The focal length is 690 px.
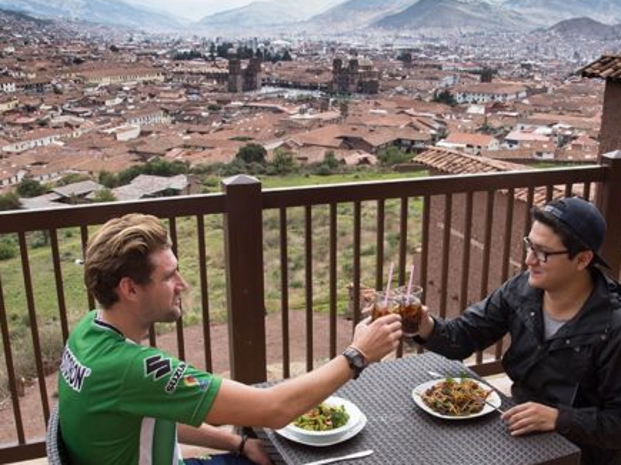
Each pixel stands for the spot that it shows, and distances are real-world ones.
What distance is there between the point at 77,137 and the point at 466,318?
84.7 feet

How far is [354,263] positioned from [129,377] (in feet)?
5.55

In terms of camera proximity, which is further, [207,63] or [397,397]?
[207,63]

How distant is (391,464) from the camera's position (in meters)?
1.44

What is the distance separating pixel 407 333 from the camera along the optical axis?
5.92ft

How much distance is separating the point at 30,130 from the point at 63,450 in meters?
26.4

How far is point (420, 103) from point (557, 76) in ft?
20.8

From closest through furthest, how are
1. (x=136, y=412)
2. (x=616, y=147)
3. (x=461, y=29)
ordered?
(x=136, y=412) → (x=616, y=147) → (x=461, y=29)

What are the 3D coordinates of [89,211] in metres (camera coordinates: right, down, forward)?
(-0.75, -0.07, 2.41)

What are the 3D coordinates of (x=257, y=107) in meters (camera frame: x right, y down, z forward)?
(-2.44, -5.87, 32.58)

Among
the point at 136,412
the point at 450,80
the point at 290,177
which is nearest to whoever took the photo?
the point at 136,412

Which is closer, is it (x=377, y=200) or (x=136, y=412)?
(x=136, y=412)

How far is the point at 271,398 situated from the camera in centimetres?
142

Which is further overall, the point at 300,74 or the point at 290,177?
the point at 300,74

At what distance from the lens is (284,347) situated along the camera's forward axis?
290 cm

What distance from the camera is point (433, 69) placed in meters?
38.8

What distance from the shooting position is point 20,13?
103 feet

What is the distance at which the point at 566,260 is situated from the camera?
1691 mm

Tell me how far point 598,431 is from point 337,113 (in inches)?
1203

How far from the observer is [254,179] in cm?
256

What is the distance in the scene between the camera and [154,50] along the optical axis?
3948 centimetres

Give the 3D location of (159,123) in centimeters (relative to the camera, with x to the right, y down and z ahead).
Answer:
(-629, -457, 2931)

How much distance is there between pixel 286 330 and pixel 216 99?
3211 cm
